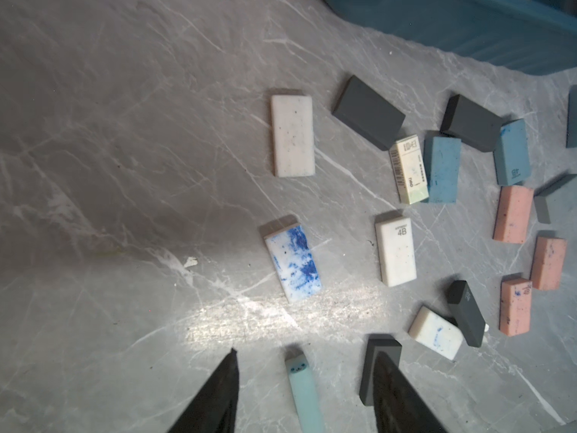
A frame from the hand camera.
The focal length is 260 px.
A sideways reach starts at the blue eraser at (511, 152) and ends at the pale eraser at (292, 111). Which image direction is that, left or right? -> left
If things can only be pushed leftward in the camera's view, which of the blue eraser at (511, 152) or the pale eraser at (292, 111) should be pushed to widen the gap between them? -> the pale eraser
